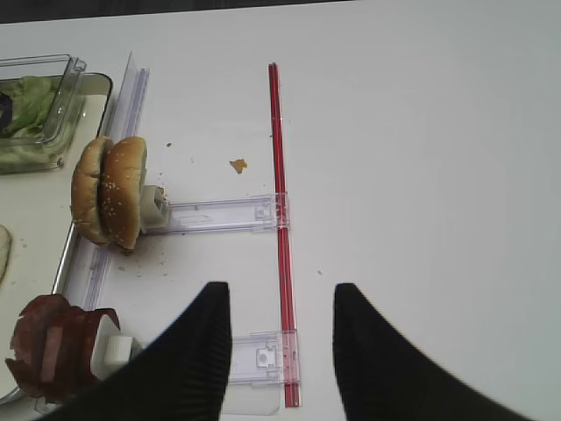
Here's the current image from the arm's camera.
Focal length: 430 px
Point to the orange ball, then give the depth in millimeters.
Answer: not in frame
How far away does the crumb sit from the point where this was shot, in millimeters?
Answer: about 437 millimetres
